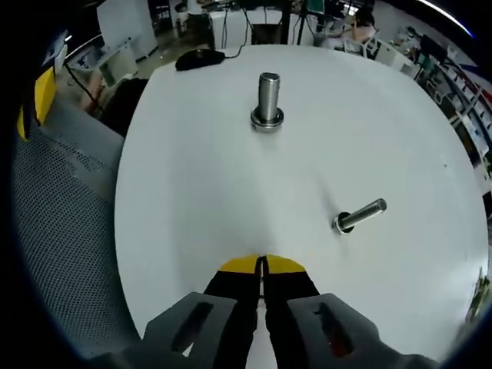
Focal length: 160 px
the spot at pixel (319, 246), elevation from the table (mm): 0
